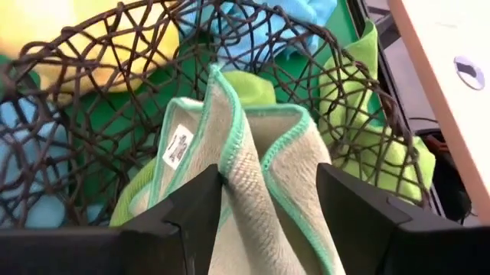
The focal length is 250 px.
Input: Determine whether the pale green-edged towel at pixel x=253, y=165 or the bowl at pixel x=91, y=62 is closer to the gripper's fingertip.
A) the pale green-edged towel
B) the bowl
Output: A)
